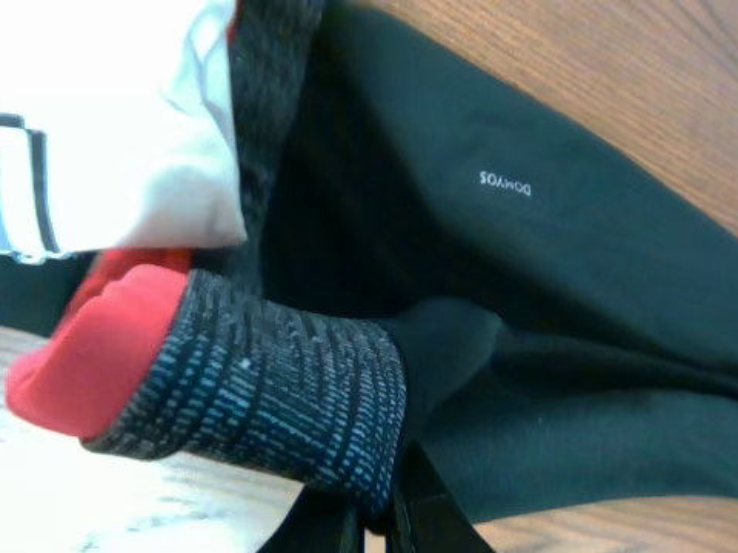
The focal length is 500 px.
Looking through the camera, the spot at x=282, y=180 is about two hundred fifty-one millimetres away.
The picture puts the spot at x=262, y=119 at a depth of two hundred thirty-six millimetres.
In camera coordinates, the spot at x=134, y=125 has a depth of one hundred seventy-five millimetres.
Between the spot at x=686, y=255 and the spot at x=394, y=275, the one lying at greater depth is the spot at x=686, y=255.
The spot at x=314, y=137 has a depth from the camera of two hundred fifty-eight millimetres.
